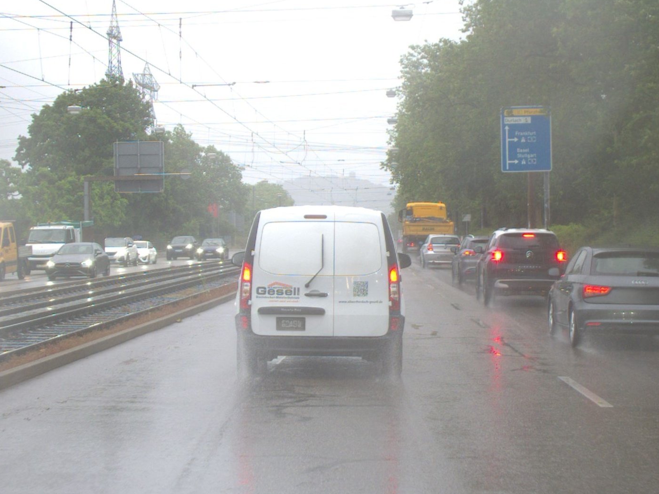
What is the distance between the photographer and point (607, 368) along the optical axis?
1850 cm

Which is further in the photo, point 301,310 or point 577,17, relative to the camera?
point 577,17

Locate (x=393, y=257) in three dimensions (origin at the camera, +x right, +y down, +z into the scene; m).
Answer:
(0.62, 0.10, 15.94)

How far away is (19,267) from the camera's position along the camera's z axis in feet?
207

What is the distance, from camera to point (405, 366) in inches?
601

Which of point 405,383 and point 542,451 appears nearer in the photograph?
point 542,451

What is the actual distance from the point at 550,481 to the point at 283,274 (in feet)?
20.2

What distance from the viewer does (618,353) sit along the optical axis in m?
21.1

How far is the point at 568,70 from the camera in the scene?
64427mm

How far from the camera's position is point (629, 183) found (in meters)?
59.7

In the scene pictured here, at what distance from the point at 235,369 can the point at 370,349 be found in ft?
4.43

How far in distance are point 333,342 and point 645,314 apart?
658cm

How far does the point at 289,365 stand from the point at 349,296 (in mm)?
910

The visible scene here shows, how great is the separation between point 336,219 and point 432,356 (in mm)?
2636

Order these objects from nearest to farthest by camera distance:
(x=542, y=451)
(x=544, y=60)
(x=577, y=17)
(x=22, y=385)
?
(x=542, y=451) → (x=22, y=385) → (x=577, y=17) → (x=544, y=60)

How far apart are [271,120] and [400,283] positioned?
6.68 feet

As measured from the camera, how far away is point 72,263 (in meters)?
62.9

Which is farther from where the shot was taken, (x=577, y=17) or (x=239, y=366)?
(x=577, y=17)

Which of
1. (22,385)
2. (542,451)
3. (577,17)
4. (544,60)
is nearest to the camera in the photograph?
(542,451)

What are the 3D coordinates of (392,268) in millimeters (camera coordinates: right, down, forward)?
(619, 206, 15947)

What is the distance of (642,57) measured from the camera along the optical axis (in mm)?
53391

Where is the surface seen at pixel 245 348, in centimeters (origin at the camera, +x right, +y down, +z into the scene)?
(-81, 97, 1571)

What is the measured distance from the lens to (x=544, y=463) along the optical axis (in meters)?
10.9
